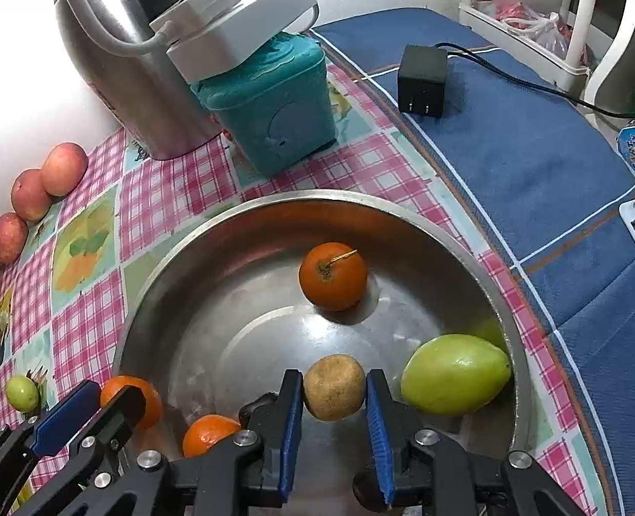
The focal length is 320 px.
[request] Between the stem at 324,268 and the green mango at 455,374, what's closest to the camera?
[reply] The green mango
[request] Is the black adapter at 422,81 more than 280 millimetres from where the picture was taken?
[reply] No
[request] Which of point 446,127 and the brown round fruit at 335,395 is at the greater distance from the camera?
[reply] Point 446,127
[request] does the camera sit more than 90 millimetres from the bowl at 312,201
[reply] Yes
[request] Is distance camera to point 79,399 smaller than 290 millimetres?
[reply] Yes
